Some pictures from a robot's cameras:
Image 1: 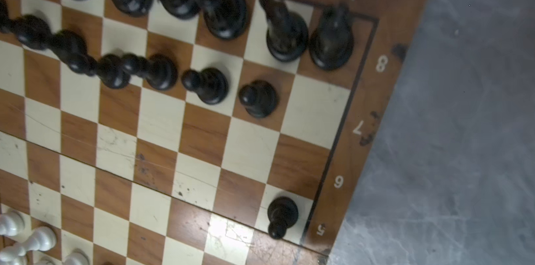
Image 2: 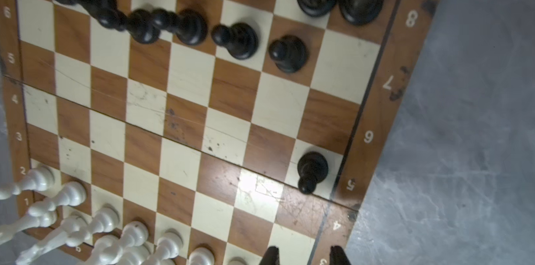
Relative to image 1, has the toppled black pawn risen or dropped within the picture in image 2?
risen
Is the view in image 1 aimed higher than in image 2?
yes
